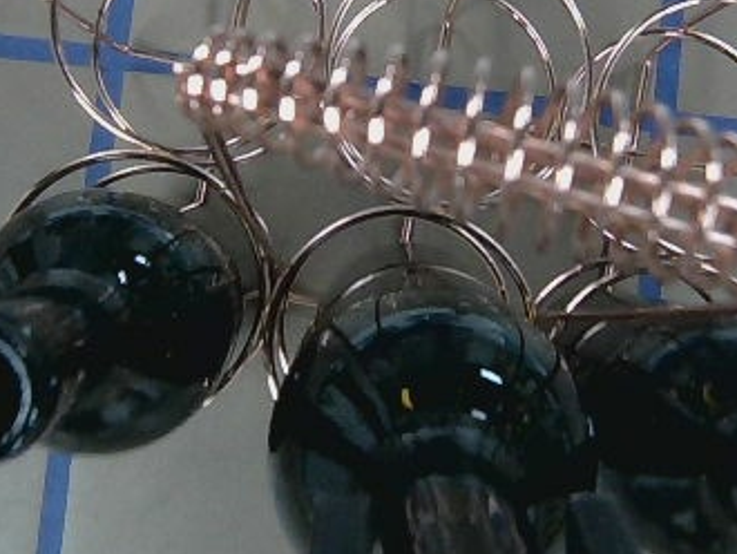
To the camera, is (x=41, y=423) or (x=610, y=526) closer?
(x=610, y=526)

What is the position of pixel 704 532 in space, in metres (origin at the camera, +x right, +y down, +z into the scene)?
(0.087, 0.066, 0.274)

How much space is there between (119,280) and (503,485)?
0.111 meters

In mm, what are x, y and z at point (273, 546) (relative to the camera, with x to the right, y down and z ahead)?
(-39, 110, 440)

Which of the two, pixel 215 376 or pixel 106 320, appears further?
pixel 215 376

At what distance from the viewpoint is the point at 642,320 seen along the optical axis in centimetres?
30.3

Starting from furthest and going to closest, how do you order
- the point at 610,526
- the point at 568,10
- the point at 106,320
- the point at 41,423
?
the point at 568,10 > the point at 106,320 > the point at 41,423 > the point at 610,526

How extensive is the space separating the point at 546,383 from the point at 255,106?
0.127 meters

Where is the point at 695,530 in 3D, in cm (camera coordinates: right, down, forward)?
(8.5, 6.6, 27.5)

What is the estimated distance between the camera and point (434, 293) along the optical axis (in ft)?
0.809

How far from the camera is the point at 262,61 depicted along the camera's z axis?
0.119m

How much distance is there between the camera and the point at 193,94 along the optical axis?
122 mm

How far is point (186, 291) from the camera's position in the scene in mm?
268

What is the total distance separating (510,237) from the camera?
17.10 inches

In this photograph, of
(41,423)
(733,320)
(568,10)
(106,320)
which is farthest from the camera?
(568,10)

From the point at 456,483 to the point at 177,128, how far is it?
0.956ft

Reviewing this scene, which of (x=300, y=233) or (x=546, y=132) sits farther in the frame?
(x=300, y=233)

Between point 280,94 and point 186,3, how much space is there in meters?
0.333

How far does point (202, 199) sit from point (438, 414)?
0.786ft

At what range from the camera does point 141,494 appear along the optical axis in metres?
0.438

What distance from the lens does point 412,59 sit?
1.419 feet

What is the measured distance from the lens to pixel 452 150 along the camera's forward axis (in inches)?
4.54

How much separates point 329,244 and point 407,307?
173 mm
